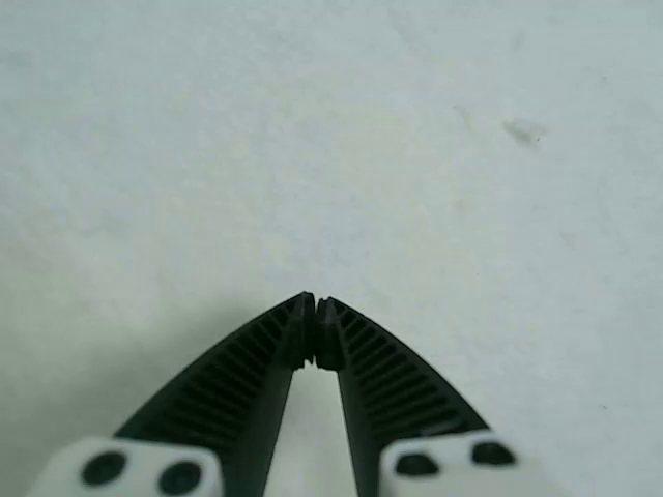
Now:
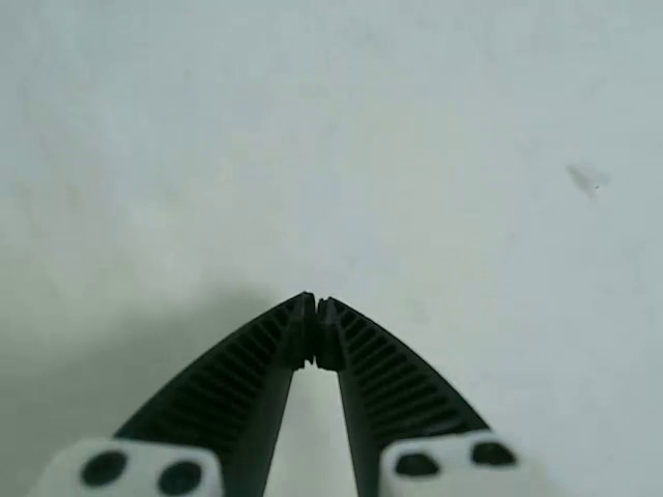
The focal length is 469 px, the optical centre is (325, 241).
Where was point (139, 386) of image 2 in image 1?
[117, 418]
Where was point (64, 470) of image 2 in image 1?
on the gripper
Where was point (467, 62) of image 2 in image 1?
[384, 45]
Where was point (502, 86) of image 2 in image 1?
[424, 61]
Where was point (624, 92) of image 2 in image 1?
[551, 40]
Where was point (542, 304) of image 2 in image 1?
[504, 267]
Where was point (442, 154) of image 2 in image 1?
[376, 140]
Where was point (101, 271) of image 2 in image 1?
[62, 316]
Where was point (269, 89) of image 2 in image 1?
[192, 112]
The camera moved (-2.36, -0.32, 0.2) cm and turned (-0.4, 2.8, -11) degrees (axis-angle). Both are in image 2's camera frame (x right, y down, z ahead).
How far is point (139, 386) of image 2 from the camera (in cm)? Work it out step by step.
Same point in image 1: (117, 418)
Lens distortion: small
Corrected for the turn = (117, 418) rotated by (0.4, -2.8, 11) degrees = (59, 373)
Parallax in x = 59 - 139 = -80 px
Pixels from centre = 59 - 325 = -266 px
Depth = (focal length · move right - pixels from centre · move ahead) / parallax = (469 · (-2.36) - (-266) · 0.2) / (-80) = (-1106.84 - (-53.2)) / (-80) = -1053.64 / (-80) = 13.2 cm
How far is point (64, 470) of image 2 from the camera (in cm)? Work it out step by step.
Same point in image 1: it moves with the camera, so can't triangulate
Depth ≈ 7.1 cm
